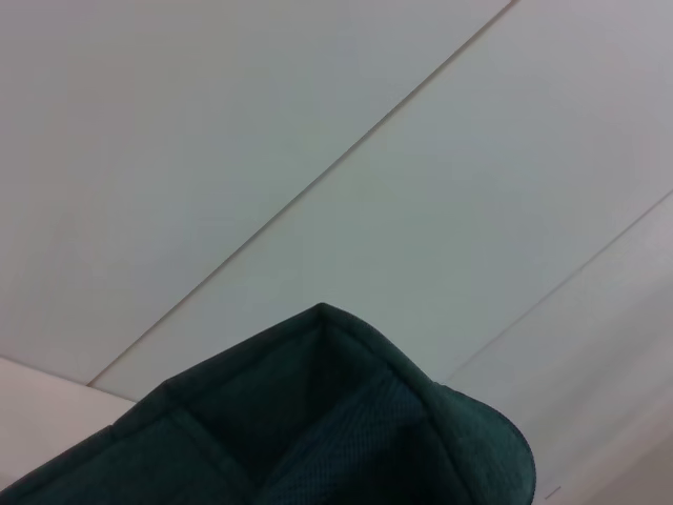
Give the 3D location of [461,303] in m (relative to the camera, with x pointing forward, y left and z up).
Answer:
(0.616, -0.126, -0.046)

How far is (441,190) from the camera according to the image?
0.488 m

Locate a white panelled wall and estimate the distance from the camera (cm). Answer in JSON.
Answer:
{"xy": [262, 126], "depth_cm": 37.1}

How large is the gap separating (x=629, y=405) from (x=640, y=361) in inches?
7.03

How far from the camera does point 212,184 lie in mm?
381

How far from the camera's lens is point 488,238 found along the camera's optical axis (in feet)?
1.850

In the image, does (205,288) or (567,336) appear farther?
(567,336)

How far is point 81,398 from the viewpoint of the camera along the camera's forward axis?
0.430 m

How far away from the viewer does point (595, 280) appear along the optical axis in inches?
28.79

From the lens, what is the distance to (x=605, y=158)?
1.871 ft

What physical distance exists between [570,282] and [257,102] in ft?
1.553

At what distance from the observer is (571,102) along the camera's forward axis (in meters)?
0.495

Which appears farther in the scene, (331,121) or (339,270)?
(339,270)

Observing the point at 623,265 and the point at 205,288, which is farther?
the point at 623,265

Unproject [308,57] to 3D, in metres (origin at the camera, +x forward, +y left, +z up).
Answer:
(0.356, 0.012, 0.110)

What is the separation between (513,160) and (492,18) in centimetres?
13.5

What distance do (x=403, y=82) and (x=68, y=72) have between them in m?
0.196

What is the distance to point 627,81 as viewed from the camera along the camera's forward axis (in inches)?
20.14
